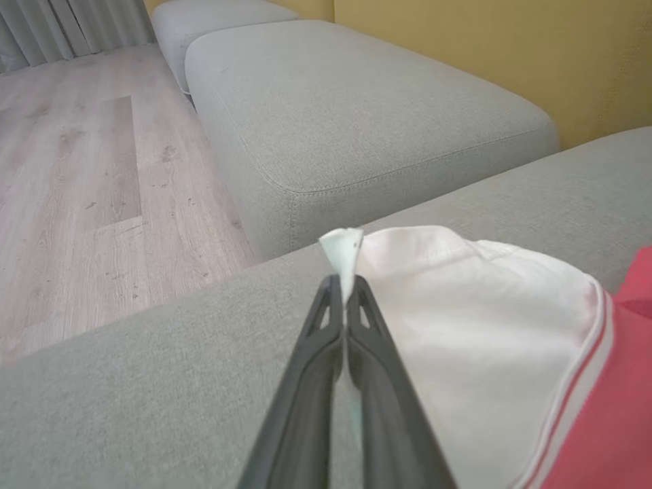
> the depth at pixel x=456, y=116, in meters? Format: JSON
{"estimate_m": 0.545}
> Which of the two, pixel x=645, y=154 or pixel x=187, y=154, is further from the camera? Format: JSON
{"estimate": "pixel x=187, y=154"}
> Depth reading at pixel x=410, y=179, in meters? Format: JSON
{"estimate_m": 0.487}
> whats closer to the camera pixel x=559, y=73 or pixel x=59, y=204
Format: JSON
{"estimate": "pixel x=559, y=73"}
